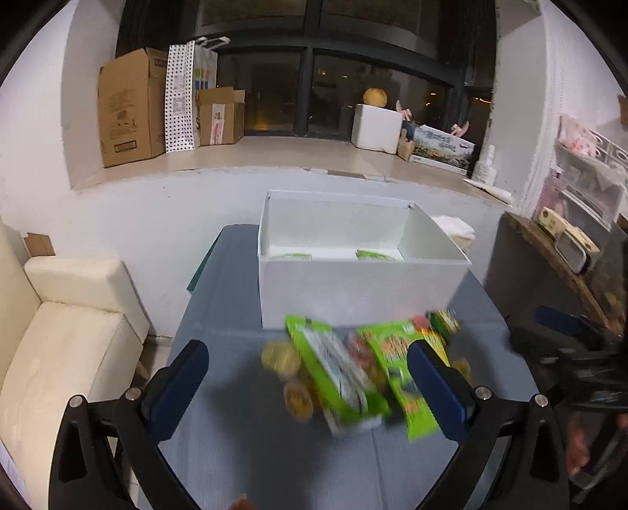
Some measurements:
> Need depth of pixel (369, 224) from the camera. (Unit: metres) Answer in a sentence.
The picture puts pixel (369, 224) at a depth of 0.463 meters.
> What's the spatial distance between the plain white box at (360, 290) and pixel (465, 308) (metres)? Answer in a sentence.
The estimated distance from pixel (465, 308) to the plain white box at (360, 290) is 0.256 meters.
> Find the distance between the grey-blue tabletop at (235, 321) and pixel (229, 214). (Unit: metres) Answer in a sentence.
The grey-blue tabletop at (235, 321) and pixel (229, 214) sit about 0.323 meters from each other.
